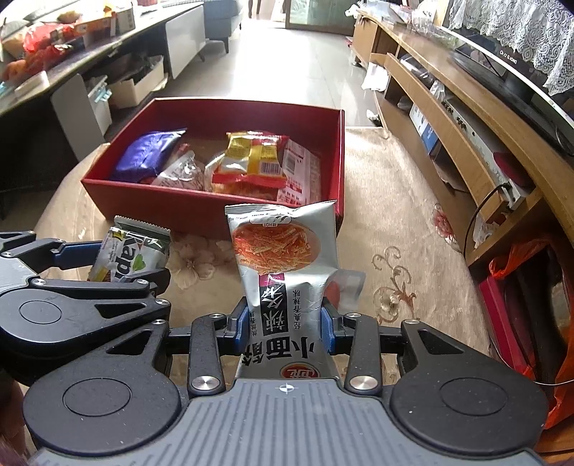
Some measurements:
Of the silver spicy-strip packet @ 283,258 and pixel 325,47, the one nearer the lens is the silver spicy-strip packet @ 283,258.
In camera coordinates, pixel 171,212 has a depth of 9.4in.
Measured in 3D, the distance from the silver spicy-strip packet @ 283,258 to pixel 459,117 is 20.6in.
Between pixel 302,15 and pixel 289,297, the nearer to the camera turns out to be pixel 289,297.
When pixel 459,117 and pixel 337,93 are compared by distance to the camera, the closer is pixel 459,117.
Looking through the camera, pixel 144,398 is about 1.8in away.
